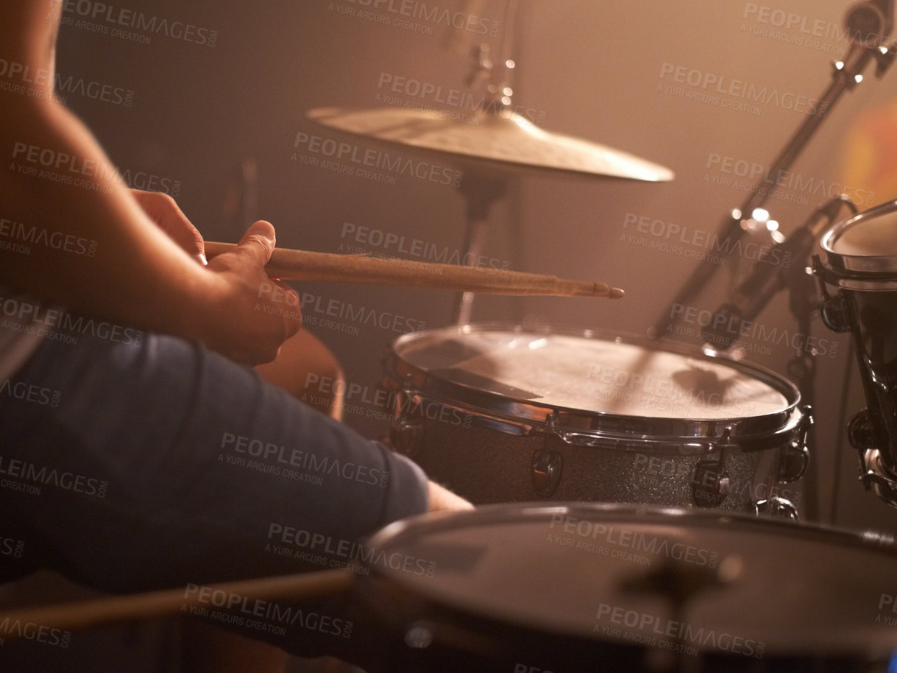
Input: The length of the snare drum head seen at (596, 372) is what?
Output: 0.380 m
Input: Can u tell how long the snare drum rim seen at (605, 423) is
Output: 0.350 m
Input: Nearer to camera: the snare drum seen at (594, 420), or the blue denim shorts?
Output: The blue denim shorts
Input: The length of the snare drum seen at (594, 420) is what?
Output: 0.360 m
